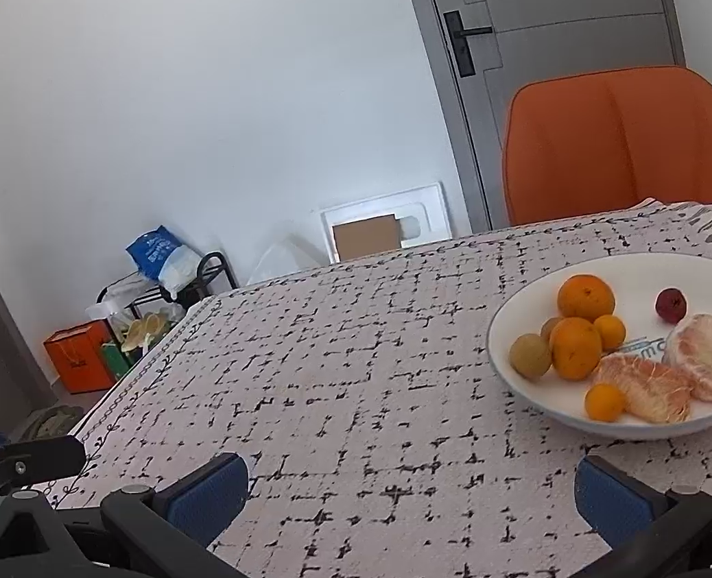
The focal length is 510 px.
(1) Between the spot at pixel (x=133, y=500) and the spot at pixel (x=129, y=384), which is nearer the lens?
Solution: the spot at pixel (x=133, y=500)
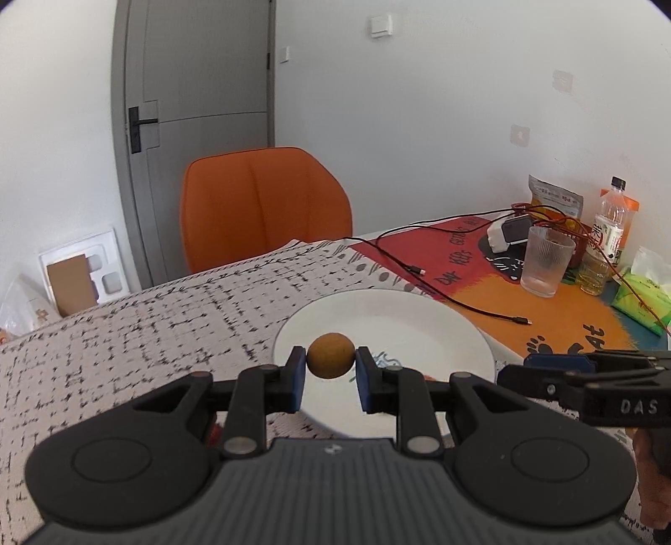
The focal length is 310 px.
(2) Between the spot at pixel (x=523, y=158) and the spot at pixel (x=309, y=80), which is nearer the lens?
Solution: the spot at pixel (x=523, y=158)
